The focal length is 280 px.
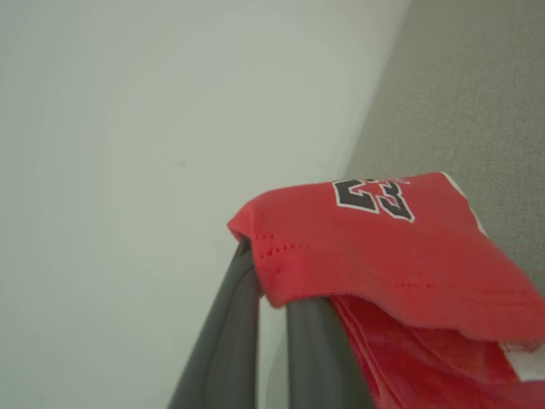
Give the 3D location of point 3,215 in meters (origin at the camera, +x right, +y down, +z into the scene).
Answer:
(-0.289, 0.012, 0.279)

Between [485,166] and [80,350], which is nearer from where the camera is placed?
[485,166]

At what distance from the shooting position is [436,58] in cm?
30.1

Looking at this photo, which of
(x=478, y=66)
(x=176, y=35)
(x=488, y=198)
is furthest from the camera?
(x=176, y=35)

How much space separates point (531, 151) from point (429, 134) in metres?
0.081

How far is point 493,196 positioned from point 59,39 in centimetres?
43.9

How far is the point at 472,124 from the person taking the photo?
227mm

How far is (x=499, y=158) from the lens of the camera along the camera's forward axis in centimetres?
19.8

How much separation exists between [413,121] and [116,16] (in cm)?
35.7

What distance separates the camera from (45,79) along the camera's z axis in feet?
0.957

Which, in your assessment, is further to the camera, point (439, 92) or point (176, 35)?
point (176, 35)

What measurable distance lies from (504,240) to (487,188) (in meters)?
0.039

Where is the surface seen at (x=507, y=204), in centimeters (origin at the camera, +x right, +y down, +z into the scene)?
(14.9, 0.0, 18.0)

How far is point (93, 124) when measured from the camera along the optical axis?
0.319m

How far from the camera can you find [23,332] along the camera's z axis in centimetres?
29.7

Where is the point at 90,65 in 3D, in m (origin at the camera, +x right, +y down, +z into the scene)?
(-0.212, -0.164, 0.313)

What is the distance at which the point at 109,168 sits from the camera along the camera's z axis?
1.091 feet

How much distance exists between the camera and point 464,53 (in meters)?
0.272

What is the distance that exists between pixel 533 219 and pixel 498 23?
8.16 inches

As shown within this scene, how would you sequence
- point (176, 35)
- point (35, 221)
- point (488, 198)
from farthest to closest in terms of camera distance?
point (176, 35), point (35, 221), point (488, 198)

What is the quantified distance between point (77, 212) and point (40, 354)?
6.77 inches

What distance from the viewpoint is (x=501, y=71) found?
231 mm
